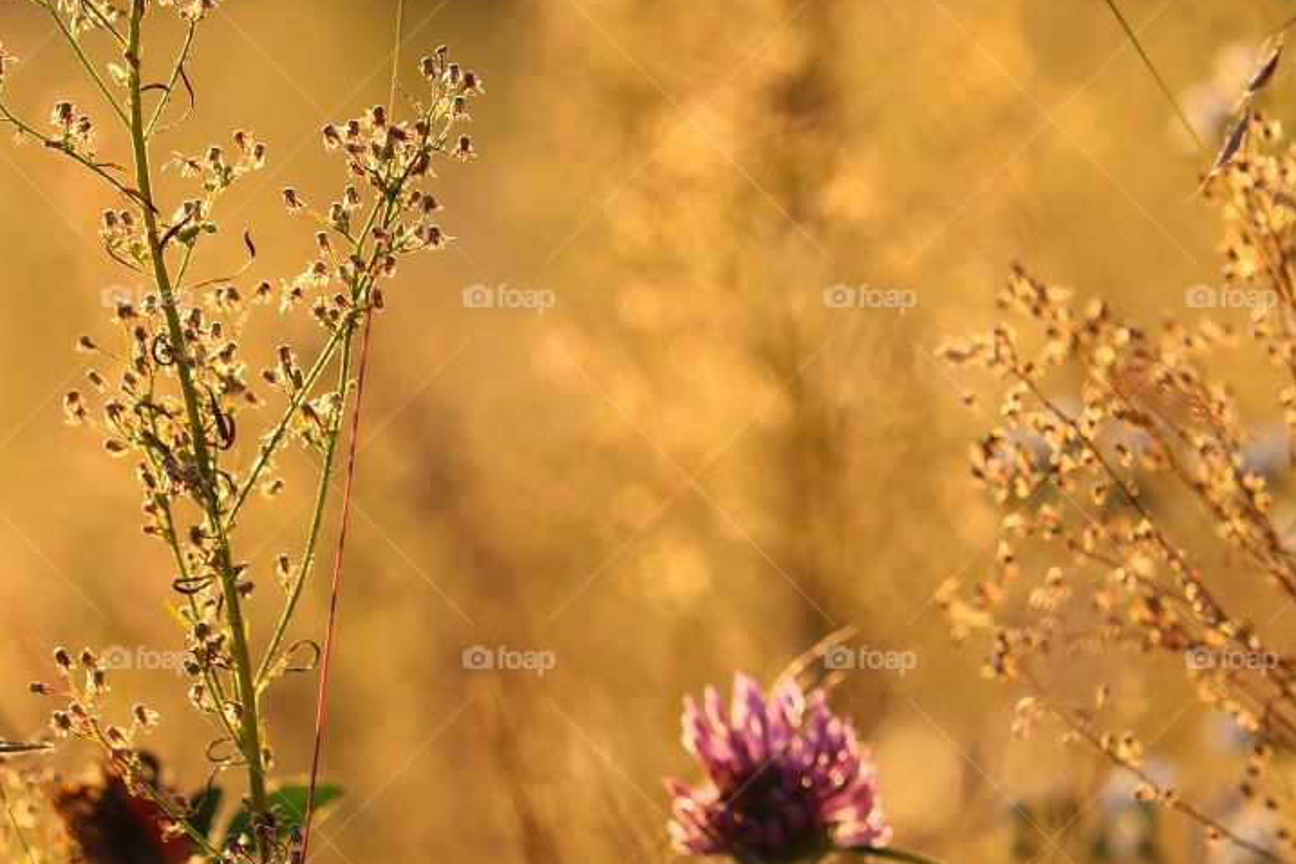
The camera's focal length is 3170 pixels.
Q1. Estimate depth: the purple thistle-like bud at 776,779. (Unit: inches)
A1. Roughly 17.2 in.

Q2. What distance separates the wildflower sprig at 779,854 from the camera? (Unit: inches)
A2. Roughly 17.1 in.

Q3. How much distance separates the camera from the brown withered flower head at 123,826? (Unit: inches)
A3. Roughly 16.6 in.

Q4. Guess how far point 731,740 is from the lens. (Unit: inches)
A4. Roughly 17.6 in.

Q5. Point 170,478: more than 8 in from the lens or not? Yes or no?
A5. Yes.

